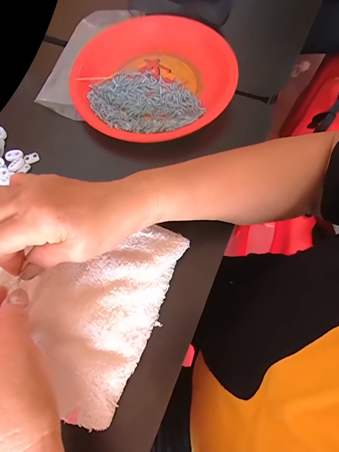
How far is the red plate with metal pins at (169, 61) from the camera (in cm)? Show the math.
Endpoints: (69, 78), (238, 78)
True size ≈ 23.7 cm
Size in the image = 238 - 69 = 169 px
Focal length ≈ 270 px
Depth = focal length · true size / size in the image = 270 · 23.7 / 169 = 37.9 cm
